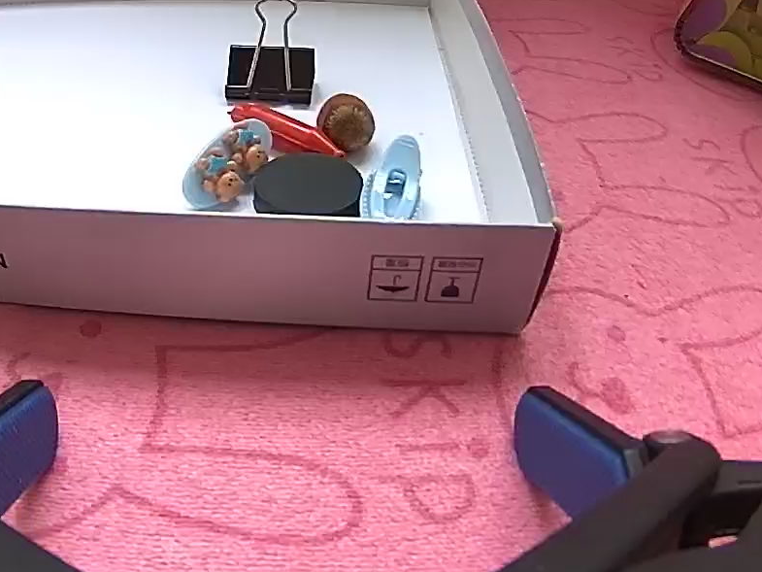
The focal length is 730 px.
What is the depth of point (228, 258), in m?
0.167
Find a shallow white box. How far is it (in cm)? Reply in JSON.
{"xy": [107, 270], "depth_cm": 17.1}
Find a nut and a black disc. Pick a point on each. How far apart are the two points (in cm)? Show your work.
Nut: pixel (346, 120), depth ~ 23.5 cm
Black disc: pixel (306, 188), depth ~ 21.6 cm
Offset in the image plane ~ 2.7 cm
Depth offset = 23.5 - 21.6 = 1.9 cm
Distance = sqrt(offset in the image plane**2 + depth offset**2) = sqrt(2.7**2 + 1.9**2) = 3.3 cm
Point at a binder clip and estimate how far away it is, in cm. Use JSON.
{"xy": [271, 75], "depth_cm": 27.2}
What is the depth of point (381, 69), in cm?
29.4
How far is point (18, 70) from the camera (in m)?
0.293
